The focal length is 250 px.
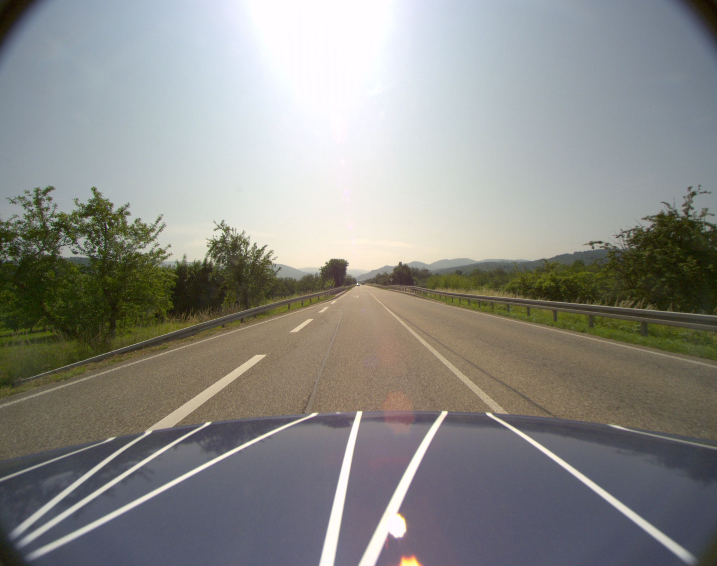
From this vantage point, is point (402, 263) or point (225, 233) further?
point (402, 263)

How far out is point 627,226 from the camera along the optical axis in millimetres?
13014

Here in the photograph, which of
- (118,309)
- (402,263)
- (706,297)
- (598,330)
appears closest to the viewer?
(598,330)

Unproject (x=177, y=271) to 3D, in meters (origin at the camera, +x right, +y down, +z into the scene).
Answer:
(-25.80, -2.04, 35.65)

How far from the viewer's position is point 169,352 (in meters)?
7.11

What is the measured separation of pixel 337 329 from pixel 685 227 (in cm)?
1677

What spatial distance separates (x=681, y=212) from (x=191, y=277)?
151ft

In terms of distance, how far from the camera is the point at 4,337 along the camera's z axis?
2271 centimetres

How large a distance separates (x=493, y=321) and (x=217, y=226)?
17.5m

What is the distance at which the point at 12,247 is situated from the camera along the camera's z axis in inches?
271

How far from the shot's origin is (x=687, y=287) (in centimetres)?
1111

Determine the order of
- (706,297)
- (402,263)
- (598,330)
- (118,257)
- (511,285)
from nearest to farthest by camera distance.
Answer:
(598,330) → (118,257) → (706,297) → (511,285) → (402,263)

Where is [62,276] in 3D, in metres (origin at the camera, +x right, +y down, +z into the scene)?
(-9.93, -0.32, 8.40)

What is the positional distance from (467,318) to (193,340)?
413 inches

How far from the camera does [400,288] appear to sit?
4206 centimetres

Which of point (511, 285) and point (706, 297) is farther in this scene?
point (511, 285)

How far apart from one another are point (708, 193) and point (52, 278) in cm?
2688

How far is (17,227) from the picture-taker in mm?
7067

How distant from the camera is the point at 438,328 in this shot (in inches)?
353

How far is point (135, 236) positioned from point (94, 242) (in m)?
1.16

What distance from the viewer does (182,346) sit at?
25.4 ft

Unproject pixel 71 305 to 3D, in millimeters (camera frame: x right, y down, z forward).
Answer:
(-9064, 625, 7916)

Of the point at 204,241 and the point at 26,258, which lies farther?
the point at 204,241
